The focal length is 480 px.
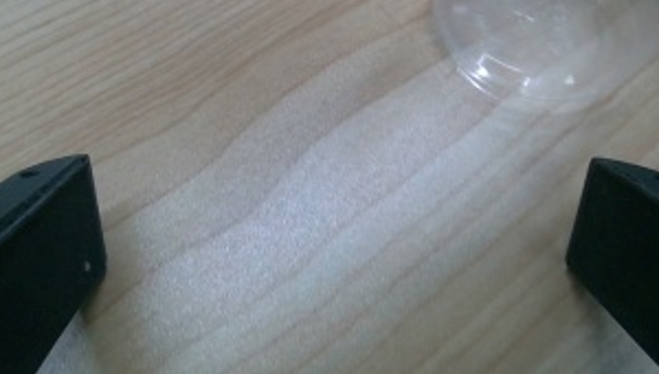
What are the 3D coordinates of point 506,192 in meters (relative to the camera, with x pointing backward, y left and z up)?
(-0.103, -0.037, -0.001)

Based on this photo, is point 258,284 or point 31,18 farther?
point 31,18

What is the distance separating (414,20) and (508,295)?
0.226ft

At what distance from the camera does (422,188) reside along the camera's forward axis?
102 millimetres

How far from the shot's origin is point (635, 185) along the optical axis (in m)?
0.07

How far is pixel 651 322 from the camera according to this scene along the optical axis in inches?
2.87

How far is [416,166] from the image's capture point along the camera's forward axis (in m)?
0.10

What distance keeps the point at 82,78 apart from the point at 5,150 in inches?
0.91

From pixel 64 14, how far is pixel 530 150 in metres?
0.12

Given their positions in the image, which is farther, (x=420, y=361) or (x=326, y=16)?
(x=326, y=16)

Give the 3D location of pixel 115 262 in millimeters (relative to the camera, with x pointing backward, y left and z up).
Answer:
(-92, 42, -15)

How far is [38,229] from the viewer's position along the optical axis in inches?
2.54

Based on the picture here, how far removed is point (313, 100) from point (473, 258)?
49 millimetres

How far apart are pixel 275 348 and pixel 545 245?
5.8cm

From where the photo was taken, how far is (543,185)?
105 millimetres

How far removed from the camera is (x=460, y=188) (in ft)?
0.34

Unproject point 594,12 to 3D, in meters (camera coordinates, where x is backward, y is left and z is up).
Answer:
(-0.125, -0.068, 0.045)

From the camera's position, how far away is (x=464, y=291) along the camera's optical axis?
0.10 m

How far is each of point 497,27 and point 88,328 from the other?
4.52 inches

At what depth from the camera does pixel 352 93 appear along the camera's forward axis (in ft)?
0.36

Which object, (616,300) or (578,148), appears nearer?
(616,300)
